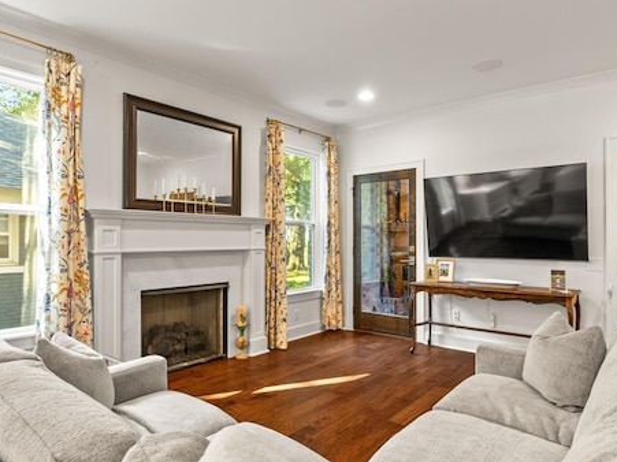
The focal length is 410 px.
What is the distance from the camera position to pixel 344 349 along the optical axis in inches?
180

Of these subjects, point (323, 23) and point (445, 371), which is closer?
point (323, 23)

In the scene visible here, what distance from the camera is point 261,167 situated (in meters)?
4.71

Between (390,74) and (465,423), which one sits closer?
(465,423)

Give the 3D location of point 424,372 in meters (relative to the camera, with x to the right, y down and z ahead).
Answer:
(1.09, 1.32, 3.75)

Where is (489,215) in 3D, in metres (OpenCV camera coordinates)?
(1.93, -0.16, 4.30)

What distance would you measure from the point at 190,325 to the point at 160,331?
0.33m

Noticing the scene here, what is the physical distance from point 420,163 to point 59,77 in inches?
143

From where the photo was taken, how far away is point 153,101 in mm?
3727

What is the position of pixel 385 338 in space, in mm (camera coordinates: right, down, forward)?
(965, 1344, 5067)

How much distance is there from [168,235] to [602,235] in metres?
4.02

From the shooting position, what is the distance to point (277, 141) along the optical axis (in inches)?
186

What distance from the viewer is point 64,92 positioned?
10.4 ft

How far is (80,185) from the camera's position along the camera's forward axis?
3220 mm

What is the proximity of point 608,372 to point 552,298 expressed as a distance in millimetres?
2446

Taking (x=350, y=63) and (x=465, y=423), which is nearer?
(x=465, y=423)

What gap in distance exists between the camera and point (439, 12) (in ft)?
9.20

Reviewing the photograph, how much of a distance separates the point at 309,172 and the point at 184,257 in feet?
7.42

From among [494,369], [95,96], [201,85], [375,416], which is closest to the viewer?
[494,369]

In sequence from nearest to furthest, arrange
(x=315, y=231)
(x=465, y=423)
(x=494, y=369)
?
(x=465, y=423)
(x=494, y=369)
(x=315, y=231)

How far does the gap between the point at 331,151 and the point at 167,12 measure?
9.53ft

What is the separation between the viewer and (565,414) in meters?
1.74

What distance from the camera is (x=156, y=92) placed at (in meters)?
3.78
